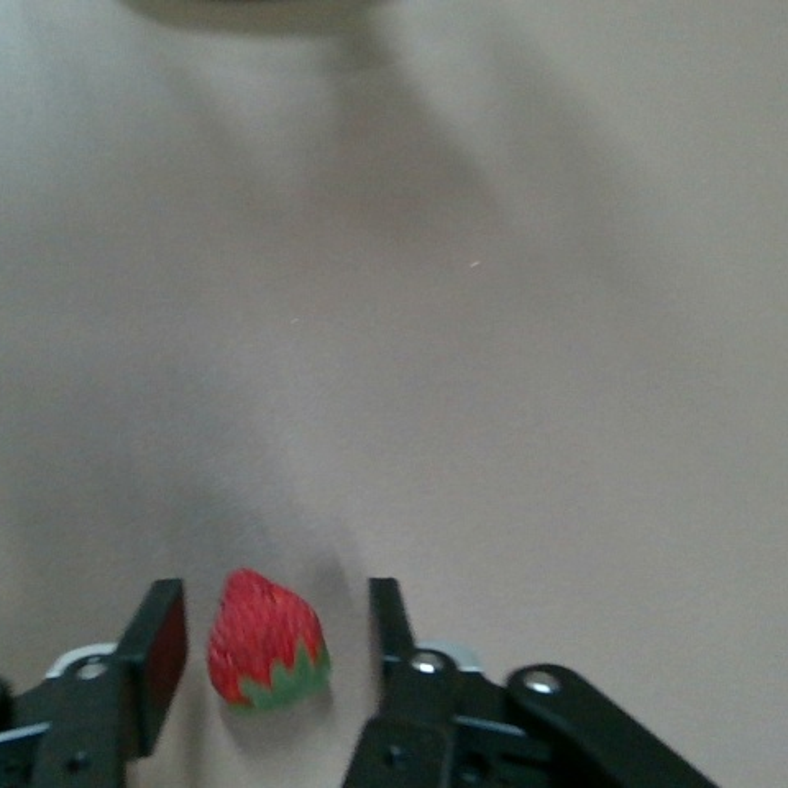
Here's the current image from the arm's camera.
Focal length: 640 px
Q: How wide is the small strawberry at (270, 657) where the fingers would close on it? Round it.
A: 1 inch
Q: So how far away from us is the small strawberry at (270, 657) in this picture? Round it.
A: 6 inches
